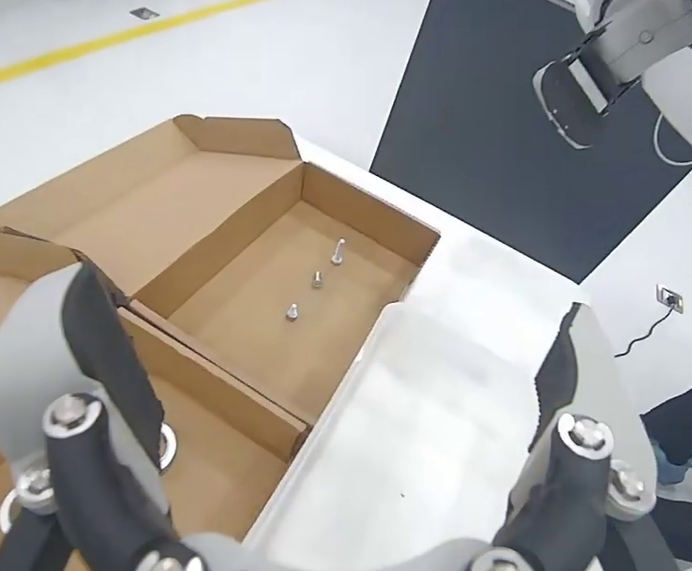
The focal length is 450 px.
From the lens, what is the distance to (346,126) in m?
2.212

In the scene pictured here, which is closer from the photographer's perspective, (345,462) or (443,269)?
(345,462)

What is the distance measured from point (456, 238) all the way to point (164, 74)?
1958 millimetres

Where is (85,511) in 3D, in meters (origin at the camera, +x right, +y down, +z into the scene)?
(-0.038, 0.033, 0.062)

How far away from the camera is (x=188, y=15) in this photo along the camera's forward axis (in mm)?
2514

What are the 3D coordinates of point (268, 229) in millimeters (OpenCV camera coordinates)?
(-104, -76, 605)

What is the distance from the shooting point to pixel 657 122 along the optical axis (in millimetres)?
1001

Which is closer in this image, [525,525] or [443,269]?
[525,525]

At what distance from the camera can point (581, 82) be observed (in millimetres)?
298

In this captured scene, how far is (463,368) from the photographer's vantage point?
1.537 feet

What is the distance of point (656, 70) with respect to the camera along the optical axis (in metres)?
0.406

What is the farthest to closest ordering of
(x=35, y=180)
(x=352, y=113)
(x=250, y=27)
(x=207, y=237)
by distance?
1. (x=250, y=27)
2. (x=352, y=113)
3. (x=35, y=180)
4. (x=207, y=237)

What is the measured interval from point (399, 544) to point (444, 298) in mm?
311

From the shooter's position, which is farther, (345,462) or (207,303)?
(207,303)

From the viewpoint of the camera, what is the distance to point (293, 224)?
62.0cm

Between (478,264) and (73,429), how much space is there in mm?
646

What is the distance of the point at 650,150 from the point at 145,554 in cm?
132.6

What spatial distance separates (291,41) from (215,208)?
8.319 feet

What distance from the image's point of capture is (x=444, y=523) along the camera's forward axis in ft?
1.373

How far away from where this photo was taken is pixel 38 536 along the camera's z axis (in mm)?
71

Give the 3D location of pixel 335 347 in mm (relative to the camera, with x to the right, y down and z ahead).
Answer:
(-12, 70, 511)

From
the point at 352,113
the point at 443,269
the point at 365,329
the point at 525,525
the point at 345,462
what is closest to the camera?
the point at 525,525

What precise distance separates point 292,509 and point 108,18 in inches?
109.39
